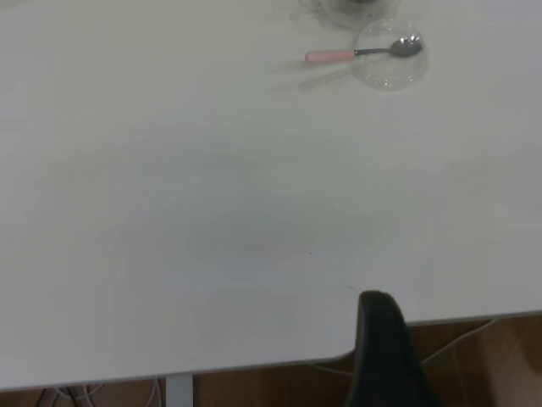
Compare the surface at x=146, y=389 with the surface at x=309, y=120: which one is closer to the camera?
The surface at x=309, y=120.
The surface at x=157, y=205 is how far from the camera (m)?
0.511m.
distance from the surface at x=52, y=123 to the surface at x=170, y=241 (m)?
0.190m.
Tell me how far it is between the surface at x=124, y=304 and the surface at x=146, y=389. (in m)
0.798m.
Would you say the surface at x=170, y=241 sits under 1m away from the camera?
Yes.
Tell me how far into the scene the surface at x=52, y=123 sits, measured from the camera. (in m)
0.552m.
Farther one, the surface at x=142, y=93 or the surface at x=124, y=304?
The surface at x=142, y=93.
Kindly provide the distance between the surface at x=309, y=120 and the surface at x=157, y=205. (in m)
0.181m.
